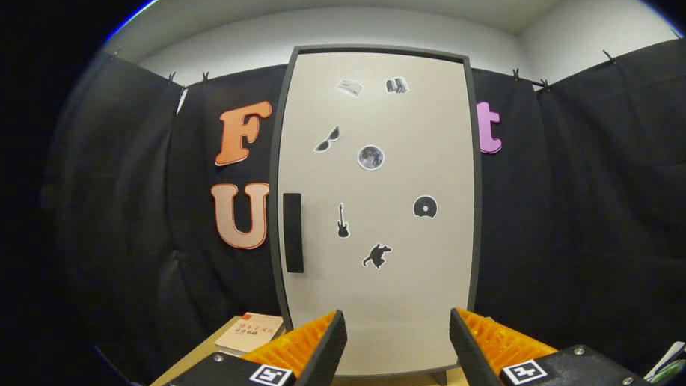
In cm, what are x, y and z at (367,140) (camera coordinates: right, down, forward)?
(3.7, -9.8, 38.7)

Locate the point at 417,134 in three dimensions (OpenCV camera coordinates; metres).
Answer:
(0.119, -0.114, 0.385)

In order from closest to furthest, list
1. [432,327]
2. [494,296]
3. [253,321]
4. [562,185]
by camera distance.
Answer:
[432,327] → [253,321] → [562,185] → [494,296]

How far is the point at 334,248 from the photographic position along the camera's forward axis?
1.250ft

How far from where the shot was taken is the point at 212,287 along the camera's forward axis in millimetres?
1008

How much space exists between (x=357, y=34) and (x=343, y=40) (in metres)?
0.102

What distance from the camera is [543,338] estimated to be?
2.124 feet

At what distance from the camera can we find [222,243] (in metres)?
1.015

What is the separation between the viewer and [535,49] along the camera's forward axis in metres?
0.931

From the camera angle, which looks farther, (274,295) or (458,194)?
(274,295)

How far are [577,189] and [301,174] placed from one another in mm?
1023

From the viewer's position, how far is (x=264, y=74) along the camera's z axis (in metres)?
1.016

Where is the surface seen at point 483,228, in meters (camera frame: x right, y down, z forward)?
(0.607, 0.173, 0.931)

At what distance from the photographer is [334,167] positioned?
0.388 m

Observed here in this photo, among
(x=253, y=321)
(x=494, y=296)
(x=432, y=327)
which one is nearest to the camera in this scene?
(x=432, y=327)

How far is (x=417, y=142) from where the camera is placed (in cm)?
38.4

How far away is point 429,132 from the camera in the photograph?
38.4cm

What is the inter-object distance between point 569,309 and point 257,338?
1175mm

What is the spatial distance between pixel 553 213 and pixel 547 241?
0.152m

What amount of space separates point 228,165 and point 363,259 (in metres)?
0.885

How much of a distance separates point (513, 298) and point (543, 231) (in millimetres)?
423

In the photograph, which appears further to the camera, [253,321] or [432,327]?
[253,321]

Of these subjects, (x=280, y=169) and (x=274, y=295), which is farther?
(x=274, y=295)
